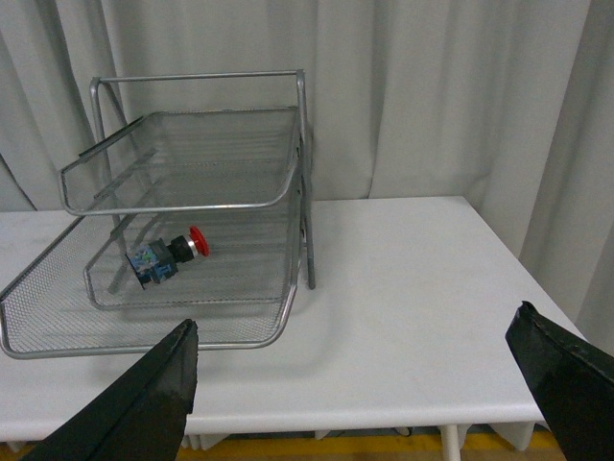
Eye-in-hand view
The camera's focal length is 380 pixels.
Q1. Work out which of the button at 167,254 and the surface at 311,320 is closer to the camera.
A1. The button at 167,254

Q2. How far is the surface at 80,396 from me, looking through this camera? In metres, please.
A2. About 0.390 metres

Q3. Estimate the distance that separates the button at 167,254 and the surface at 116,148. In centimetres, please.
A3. About 23.6 centimetres

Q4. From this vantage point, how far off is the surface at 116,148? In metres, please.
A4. About 0.537 metres

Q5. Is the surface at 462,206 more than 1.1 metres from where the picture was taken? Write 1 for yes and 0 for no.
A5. 0

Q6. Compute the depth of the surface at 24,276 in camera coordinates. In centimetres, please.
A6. About 35.5 centimetres

